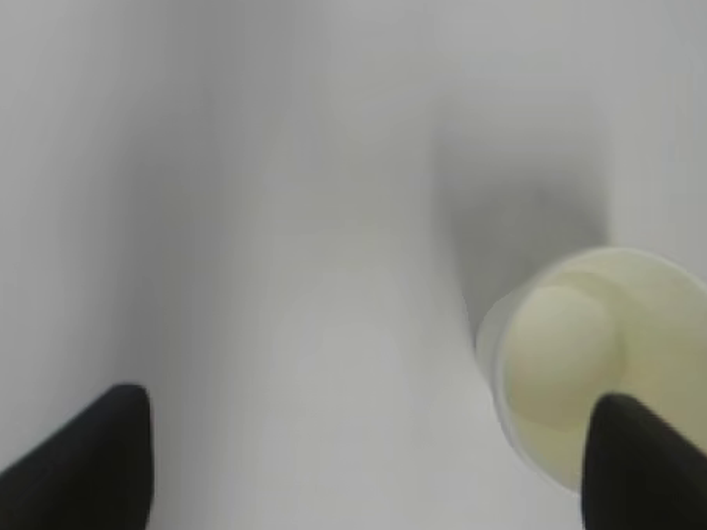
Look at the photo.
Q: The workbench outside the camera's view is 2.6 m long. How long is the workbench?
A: 2.6 m
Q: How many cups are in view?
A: There is one cup in view.
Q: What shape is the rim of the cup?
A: Round
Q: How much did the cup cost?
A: The photo can't show what the cup cost.
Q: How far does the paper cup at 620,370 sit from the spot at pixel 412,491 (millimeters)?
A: About 97 mm
